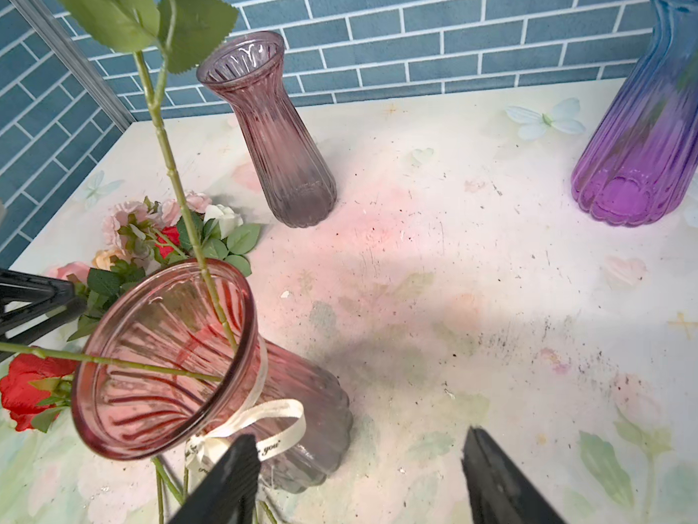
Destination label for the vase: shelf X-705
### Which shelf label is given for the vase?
The vase should go to shelf X-705.

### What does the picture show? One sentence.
Ribbed glass vases and artificial-looking flowers sit on a floral-patterned surface in front of a blue brick-patterned wall.

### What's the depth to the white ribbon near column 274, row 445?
17.5 cm

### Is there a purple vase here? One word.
Yes

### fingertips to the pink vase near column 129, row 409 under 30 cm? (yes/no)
Yes

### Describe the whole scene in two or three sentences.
A pinkish ribbed vase with a ribbon tied around it is tilted in the foreground, with green stems across its opening and a bunch of pink, white and red flowers nearby. Another pinkish vase and a blue-to-purple one stand farther back on a pale floral surface. Behind them is a blue brick-patterned wall, and dark gripper parts show at the edges.

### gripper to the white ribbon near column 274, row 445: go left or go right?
Left

